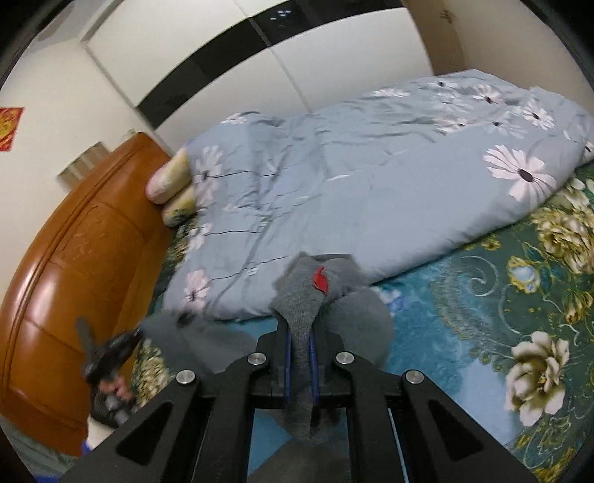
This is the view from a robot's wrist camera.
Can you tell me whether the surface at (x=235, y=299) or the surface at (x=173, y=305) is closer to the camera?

the surface at (x=235, y=299)

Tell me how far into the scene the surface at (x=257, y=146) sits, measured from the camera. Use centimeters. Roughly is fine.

85 cm

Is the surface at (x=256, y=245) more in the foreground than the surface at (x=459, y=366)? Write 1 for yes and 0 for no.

0

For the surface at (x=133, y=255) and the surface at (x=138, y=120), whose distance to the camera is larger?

the surface at (x=138, y=120)

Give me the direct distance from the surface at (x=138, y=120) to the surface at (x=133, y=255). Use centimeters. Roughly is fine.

125 cm

